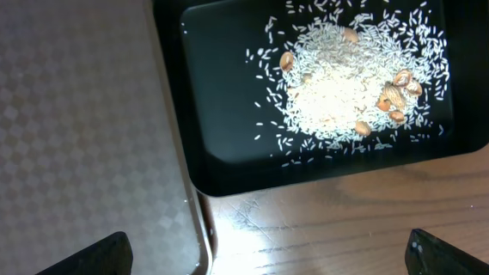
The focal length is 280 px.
[request] from the fingertips, is the black tray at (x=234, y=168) under 20in away
(Y/N)
[reply] Y
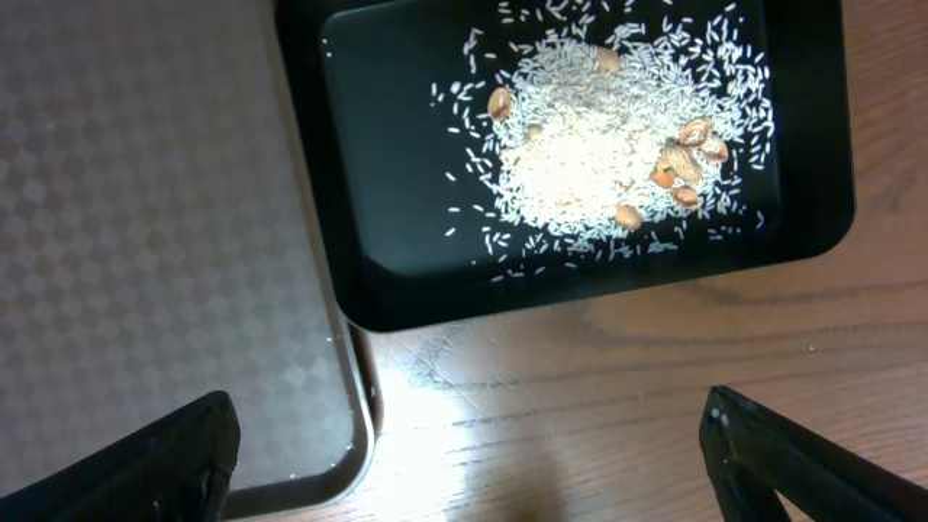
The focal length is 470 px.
[request] from the fingertips, is the black tray at (x=382, y=150) under 4in away
(Y/N)
[reply] N
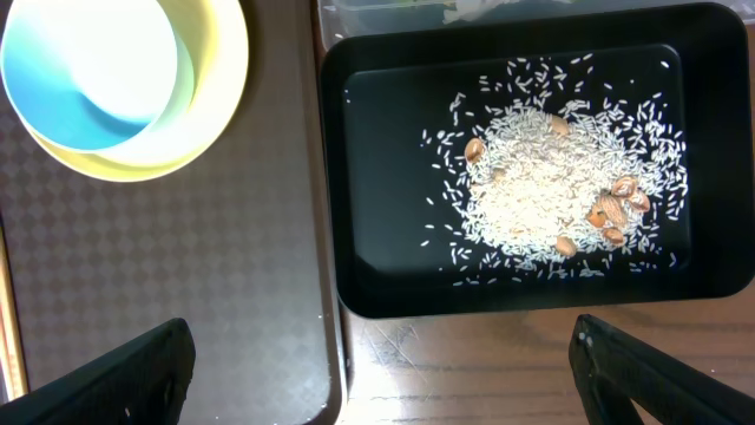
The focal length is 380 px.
[request] from the fingertips, is the black tray at (x=394, y=76) under 7in away
(Y/N)
[reply] N
